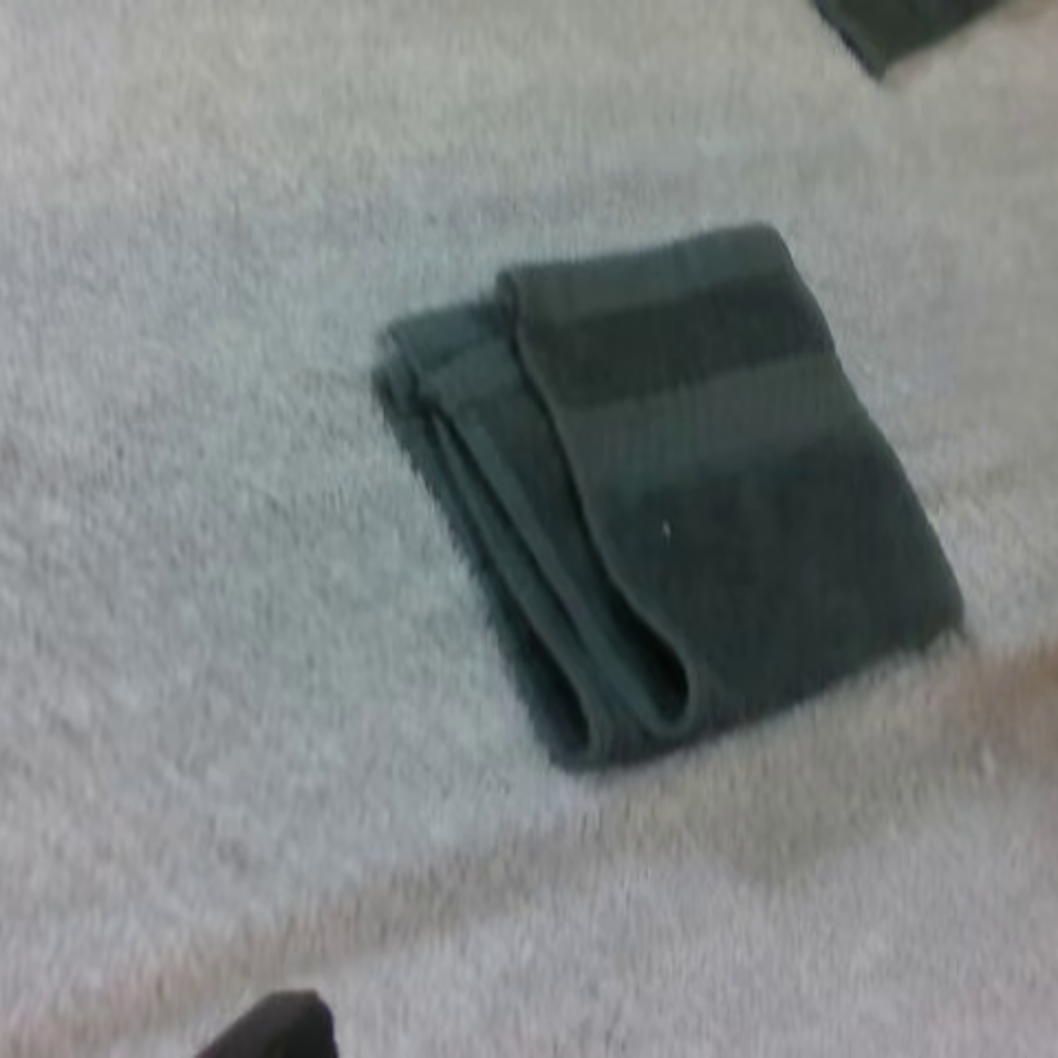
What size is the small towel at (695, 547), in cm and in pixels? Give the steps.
Physical size ≈ 14.7 cm
Endpoints: (559, 264), (773, 710)
Apparent size = sqrt((773 - 559)^2 + (710 - 264)^2) = 495 px
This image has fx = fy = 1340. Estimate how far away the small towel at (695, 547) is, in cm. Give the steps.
Depth = focal length * physical size / apparent size = 1340 * 14.7 / 495 = 39.8 cm
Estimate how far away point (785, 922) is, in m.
0.360
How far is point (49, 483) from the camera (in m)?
0.313
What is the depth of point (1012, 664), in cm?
43.8
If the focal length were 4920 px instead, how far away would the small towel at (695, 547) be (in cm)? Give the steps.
Depth = focal length * physical size / apparent size = 4920 * 14.7 / 495 = 146.1 cm
